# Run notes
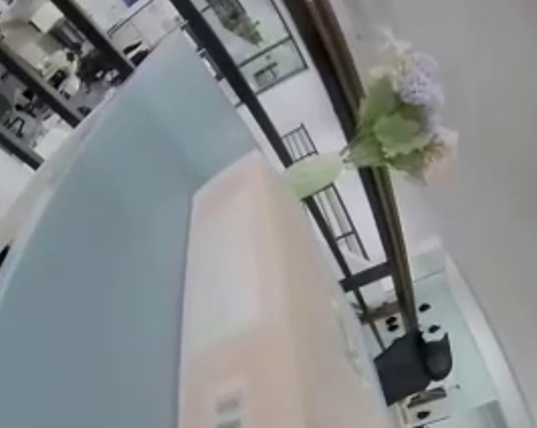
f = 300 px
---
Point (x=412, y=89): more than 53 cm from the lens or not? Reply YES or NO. NO
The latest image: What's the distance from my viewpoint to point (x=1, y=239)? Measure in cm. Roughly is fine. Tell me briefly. Roughly 56 cm.
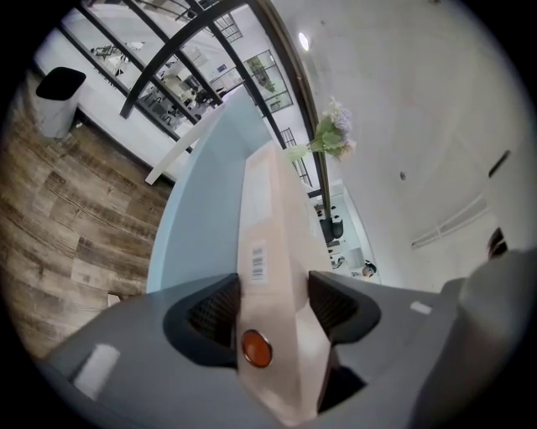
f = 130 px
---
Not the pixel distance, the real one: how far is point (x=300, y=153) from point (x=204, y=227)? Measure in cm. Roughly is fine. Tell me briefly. My estimate is 45 cm.
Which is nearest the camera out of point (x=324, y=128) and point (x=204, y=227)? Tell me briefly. Point (x=204, y=227) is the nearer one.
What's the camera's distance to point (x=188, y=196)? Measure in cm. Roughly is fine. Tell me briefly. Looks like 9 cm.
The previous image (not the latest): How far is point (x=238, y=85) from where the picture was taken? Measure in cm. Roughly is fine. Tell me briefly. Point (x=238, y=85) sits about 66 cm away.
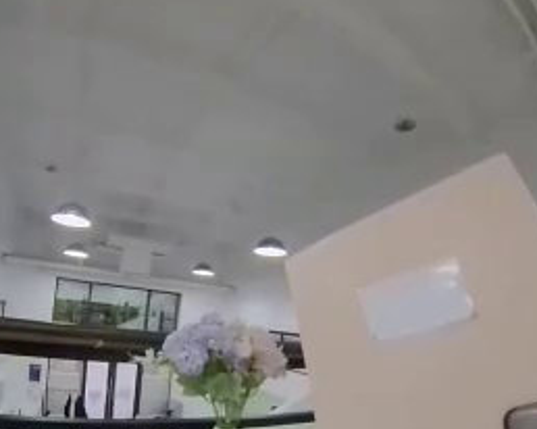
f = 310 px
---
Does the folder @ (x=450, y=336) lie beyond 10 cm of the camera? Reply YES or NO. YES
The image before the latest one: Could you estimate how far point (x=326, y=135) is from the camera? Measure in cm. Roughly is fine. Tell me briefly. Maybe 35 cm.
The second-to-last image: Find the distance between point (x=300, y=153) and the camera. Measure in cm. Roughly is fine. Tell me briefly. Somewhere near 44 cm.
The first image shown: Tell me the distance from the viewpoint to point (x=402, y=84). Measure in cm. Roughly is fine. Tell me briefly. It's 37 cm away.
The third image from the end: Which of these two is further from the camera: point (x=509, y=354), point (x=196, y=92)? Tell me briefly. Point (x=509, y=354) is further.
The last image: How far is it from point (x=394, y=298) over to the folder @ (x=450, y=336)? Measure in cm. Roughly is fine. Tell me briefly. That's roughly 6 cm.
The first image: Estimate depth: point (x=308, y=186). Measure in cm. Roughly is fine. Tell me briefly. Depth: 50 cm.
